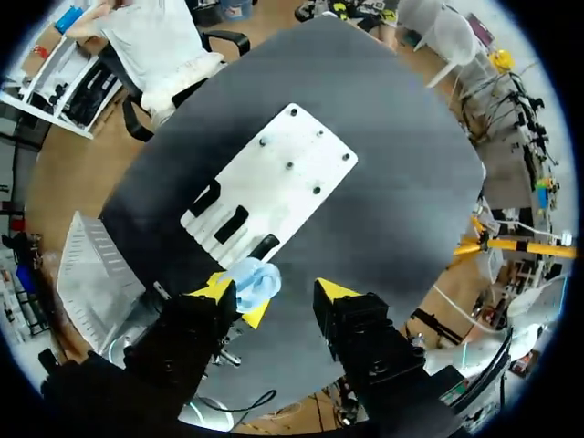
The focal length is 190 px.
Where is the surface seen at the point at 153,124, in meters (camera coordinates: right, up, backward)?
(-0.498, 0.345, -0.575)

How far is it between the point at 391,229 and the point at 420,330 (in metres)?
1.65

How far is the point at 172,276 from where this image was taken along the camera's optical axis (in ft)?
1.02

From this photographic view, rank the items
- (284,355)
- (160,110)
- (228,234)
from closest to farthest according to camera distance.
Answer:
(228,234) < (284,355) < (160,110)

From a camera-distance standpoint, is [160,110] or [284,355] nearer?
[284,355]

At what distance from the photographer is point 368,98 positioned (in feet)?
1.07

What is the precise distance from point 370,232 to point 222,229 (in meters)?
0.25

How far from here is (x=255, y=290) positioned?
0.488 feet

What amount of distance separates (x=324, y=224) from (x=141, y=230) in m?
0.35

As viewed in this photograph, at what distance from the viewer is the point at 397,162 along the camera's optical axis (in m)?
0.32

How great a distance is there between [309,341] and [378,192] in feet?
1.03

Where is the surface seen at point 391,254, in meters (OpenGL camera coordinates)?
(0.209, -0.078, -0.319)

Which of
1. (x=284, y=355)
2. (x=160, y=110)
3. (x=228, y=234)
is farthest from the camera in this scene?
(x=160, y=110)

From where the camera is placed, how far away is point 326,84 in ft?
1.07

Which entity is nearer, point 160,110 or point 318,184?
point 318,184

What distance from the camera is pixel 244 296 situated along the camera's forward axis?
149mm

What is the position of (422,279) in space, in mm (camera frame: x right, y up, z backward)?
(308, -146, -320)

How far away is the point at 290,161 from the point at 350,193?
0.386ft

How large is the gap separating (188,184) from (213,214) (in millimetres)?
78

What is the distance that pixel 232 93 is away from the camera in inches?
12.71

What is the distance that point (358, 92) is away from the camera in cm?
32.6

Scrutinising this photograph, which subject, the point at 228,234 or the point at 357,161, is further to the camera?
the point at 357,161

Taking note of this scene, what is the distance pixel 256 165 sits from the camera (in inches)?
12.26
